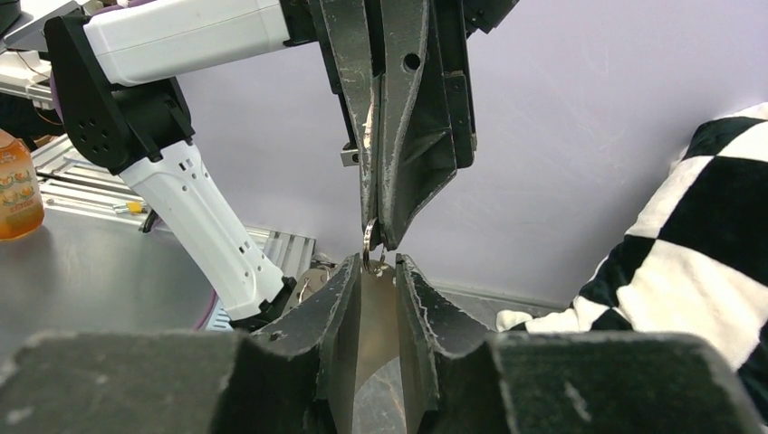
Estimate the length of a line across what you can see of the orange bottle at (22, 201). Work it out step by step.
Real size ≈ 14.6 cm
Opposite edges: (22, 142), (22, 236)
Size in pixels = 236 − 142 = 94 px
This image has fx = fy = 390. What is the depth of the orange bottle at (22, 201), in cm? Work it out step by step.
Distance from the camera = focal length × real size ÷ size in pixels = 390 × 14.6 ÷ 94 = 60.6 cm
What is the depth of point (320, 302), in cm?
9.7
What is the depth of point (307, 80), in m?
0.624
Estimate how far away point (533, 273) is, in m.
0.857
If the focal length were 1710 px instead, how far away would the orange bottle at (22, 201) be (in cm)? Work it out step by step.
Distance from the camera = focal length × real size ÷ size in pixels = 1710 × 14.6 ÷ 94 = 265.6 cm
